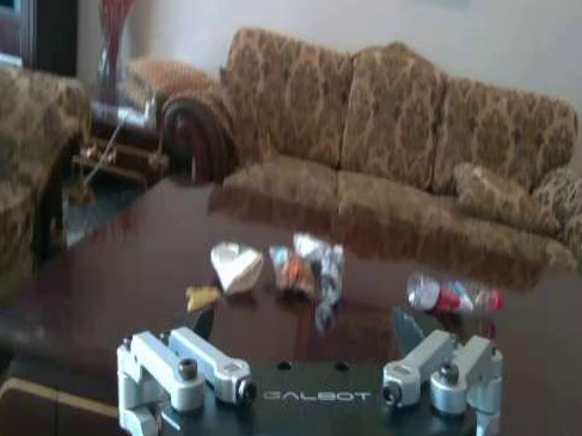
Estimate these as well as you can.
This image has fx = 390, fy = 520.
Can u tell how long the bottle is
20.9 centimeters
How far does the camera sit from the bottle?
80.3 centimeters
